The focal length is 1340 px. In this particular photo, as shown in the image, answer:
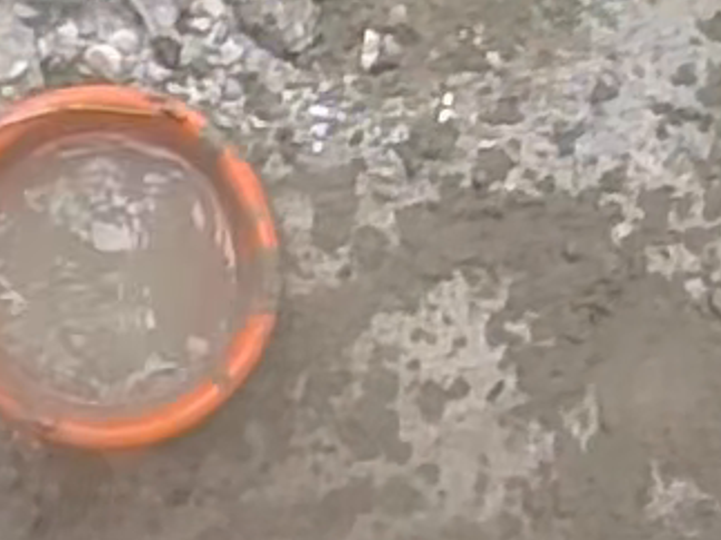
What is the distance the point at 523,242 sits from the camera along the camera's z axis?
120.7cm

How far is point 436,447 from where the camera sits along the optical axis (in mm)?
1183

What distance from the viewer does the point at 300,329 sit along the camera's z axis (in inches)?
45.73

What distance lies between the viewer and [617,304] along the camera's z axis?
1.223 m

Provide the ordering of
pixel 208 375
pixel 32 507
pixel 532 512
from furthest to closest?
1. pixel 532 512
2. pixel 32 507
3. pixel 208 375

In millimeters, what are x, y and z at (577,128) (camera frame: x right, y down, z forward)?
(191, -126, 1220)

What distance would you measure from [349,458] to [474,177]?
0.269 metres

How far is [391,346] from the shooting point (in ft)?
3.853

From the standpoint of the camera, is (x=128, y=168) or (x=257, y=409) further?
(x=257, y=409)

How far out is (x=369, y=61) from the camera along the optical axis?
1.167 metres

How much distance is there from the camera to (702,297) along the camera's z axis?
1.234m

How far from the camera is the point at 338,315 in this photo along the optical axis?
1168 millimetres

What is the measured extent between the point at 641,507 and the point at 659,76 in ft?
1.270

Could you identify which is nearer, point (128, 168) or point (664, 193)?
point (128, 168)

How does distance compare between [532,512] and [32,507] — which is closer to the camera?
[32,507]

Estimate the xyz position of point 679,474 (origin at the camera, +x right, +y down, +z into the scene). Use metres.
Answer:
(0.283, 0.182, 1.238)

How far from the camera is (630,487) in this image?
1.235 m

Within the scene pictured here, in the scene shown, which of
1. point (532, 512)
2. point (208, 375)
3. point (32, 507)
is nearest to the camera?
point (208, 375)

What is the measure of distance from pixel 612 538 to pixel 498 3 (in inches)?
19.20

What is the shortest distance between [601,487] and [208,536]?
35.8cm

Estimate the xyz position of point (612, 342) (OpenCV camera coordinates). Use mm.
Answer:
(222, 64, 1223)

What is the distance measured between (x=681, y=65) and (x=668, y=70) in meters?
0.015

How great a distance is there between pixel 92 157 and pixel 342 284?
27.3cm
